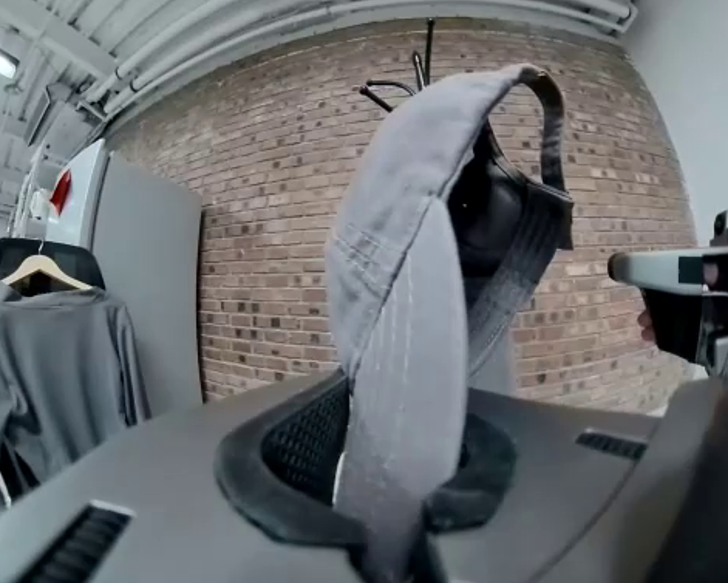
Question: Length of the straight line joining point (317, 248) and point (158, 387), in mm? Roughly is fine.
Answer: 875

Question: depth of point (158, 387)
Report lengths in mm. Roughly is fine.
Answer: 738

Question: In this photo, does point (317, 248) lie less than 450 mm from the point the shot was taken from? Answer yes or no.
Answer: No.

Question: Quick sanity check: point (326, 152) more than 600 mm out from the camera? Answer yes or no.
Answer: Yes.

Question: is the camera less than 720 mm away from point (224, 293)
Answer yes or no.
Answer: No.

